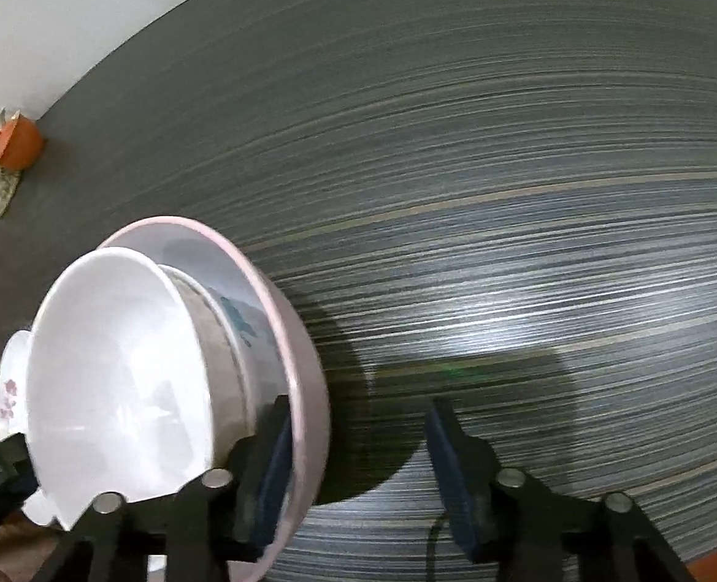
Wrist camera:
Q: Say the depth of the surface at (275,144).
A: 20.3 centimeters.
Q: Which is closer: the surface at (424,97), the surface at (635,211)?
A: The surface at (635,211).
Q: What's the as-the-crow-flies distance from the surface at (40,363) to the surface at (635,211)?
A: 25.9 centimeters.
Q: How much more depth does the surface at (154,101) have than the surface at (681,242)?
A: 14.6 centimeters.
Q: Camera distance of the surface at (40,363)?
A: 10.9 centimeters.
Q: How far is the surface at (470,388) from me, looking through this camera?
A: 14.2 centimeters.
